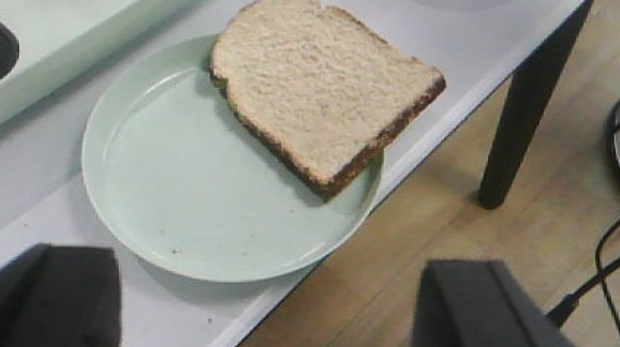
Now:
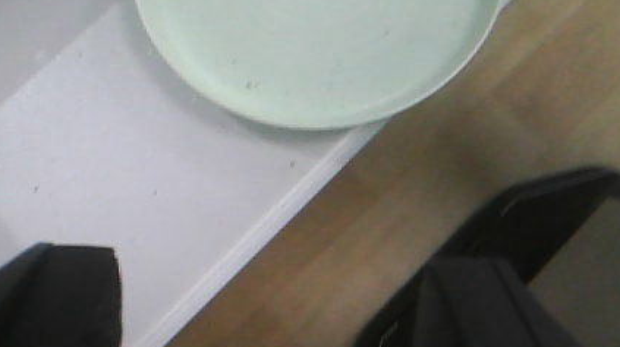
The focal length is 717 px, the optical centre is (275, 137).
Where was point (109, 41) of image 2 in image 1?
[52, 216]
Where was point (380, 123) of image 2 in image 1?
[288, 285]
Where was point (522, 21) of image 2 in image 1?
hidden
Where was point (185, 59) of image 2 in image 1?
[120, 227]
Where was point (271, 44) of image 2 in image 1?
[196, 218]
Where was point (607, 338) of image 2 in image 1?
out of view
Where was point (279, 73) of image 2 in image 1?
[201, 241]
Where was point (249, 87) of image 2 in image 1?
[175, 252]
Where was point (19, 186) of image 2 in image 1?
out of view
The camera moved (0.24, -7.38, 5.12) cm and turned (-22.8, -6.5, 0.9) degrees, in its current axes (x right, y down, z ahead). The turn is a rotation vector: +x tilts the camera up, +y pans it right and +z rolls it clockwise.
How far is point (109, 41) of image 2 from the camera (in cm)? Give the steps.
In image 1: (52, 216)
Lens distortion: small
Without the rotation = (52, 216) rotated by (22.8, 6.5, -0.9) degrees = (132, -71)
Parallax in y = -71 - 41 = -112 px
Pixels from centre = -71 - 137 = -208 px
Depth = (focal length * move down - pixels from centre * move ahead) / parallax = (717 * (-7.38) - (-208) * 5.12) / (-112) = (-5291.46 - (-1064.96)) / (-112) = -4226.5 / (-112) = 37.7 cm
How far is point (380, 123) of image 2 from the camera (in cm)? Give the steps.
In image 1: (288, 285)
Lens distortion: small
Without the rotation = (288, 285) rotated by (22.8, 6.5, -0.9) degrees = (371, -5)
Parallax in y = -5 - 123 = -128 px
Pixels from centre = -5 - 137 = -142 px
Depth = (focal length * move down - pixels from centre * move ahead) / parallax = (717 * (-7.38) - (-142) * 5.12) / (-128) = (-5291.46 - (-727.04)) / (-128) = -4564.42 / (-128) = 35.7 cm
